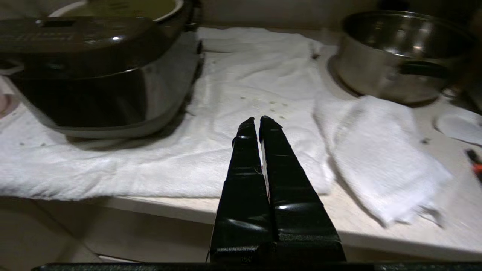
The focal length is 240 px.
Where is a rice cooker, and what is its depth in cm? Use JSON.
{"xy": [98, 72], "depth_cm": 30.6}
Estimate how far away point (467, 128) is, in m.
0.465
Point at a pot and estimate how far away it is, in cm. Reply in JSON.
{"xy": [414, 50], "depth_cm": 57.1}
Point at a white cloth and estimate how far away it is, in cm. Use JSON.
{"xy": [395, 177], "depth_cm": 34.0}
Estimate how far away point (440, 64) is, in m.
0.418
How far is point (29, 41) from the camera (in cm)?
30.1
